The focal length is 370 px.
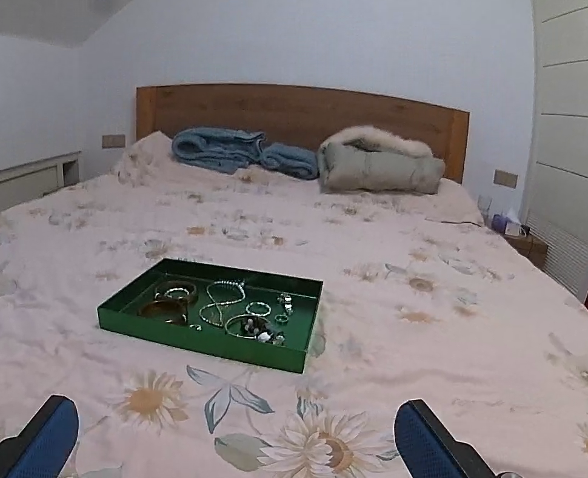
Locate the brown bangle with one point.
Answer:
[161,309]

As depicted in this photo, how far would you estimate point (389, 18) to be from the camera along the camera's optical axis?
70.34 inches

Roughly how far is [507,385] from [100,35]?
2.555 meters

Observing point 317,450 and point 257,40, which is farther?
point 257,40

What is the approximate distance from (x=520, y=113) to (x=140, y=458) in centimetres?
239.5

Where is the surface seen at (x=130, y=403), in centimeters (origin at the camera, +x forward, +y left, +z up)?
(34.3, 17.3, -17.4)

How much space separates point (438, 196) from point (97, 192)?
4.636ft

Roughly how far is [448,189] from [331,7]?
1.161 meters

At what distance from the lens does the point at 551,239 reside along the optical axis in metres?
1.700

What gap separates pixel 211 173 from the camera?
1618mm

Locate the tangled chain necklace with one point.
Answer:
(222, 301)

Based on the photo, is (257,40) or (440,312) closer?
(440,312)

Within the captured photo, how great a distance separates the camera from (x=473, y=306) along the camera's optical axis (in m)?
0.663

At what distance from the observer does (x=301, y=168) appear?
168.1cm

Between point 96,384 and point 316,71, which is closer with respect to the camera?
point 96,384

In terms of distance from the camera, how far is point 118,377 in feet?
1.250

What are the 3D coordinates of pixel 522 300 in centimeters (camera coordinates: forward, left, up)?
(72.2, -52.1, -11.6)

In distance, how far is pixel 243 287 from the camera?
65.0cm

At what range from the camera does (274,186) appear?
5.219 ft
